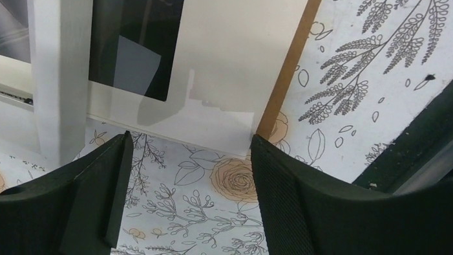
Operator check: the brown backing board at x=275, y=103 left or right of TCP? right
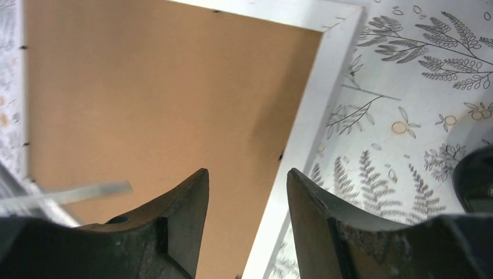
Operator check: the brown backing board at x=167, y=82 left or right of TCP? left
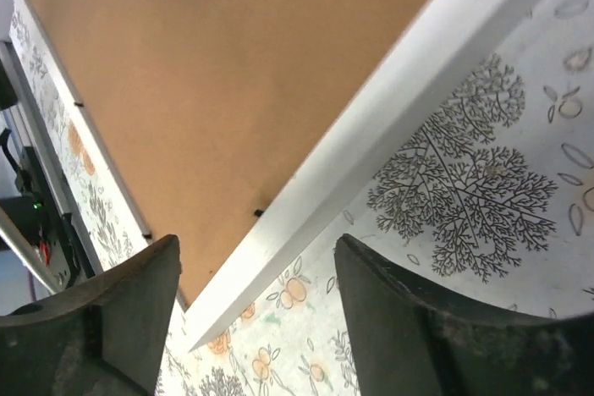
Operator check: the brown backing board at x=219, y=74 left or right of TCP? left
